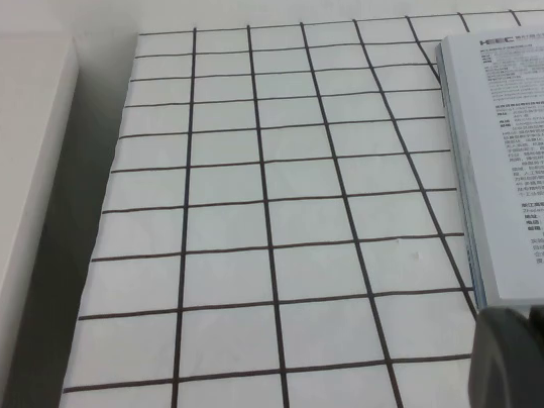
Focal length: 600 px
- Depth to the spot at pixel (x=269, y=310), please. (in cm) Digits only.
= 31.8
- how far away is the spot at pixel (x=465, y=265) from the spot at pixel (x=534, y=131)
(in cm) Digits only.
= 15.1
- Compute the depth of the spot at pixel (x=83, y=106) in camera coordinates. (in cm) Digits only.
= 63.5
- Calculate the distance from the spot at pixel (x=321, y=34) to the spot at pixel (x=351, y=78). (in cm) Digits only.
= 8.6
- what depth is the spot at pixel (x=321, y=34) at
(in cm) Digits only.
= 56.6
